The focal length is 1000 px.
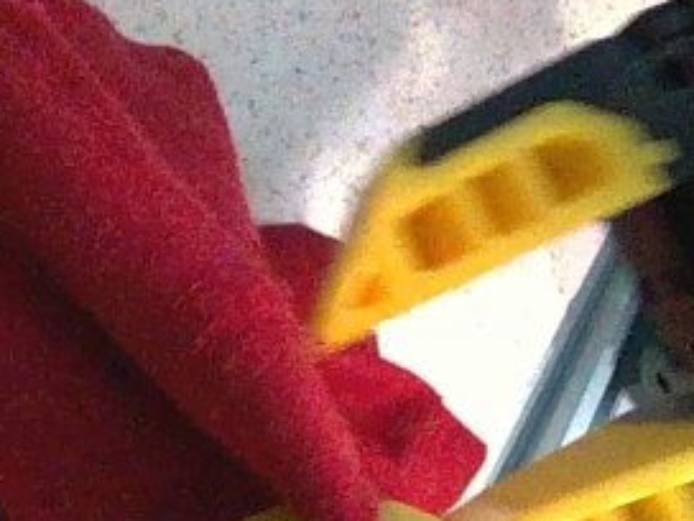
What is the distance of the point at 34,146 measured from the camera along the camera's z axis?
0.344ft

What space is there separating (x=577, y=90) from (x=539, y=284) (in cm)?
23.7

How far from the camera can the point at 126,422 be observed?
10.5 cm

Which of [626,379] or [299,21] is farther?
[626,379]

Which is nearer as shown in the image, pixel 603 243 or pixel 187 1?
pixel 187 1

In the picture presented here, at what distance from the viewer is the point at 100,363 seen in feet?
0.350

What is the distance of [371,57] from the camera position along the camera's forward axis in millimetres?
354

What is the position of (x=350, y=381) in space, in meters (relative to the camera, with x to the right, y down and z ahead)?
(0.001, 0.034, 0.281)

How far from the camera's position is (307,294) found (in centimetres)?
27.6

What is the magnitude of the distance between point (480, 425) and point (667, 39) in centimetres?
19.5

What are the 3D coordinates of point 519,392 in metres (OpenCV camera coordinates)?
(0.063, 0.047, 0.367)

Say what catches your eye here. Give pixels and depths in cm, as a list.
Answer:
- cloth [281, 402]: 8.5 cm

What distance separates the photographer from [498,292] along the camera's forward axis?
1.219ft

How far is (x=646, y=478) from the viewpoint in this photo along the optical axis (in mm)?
152

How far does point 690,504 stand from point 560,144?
59mm

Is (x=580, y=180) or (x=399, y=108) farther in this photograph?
(x=399, y=108)

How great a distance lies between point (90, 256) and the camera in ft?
0.319
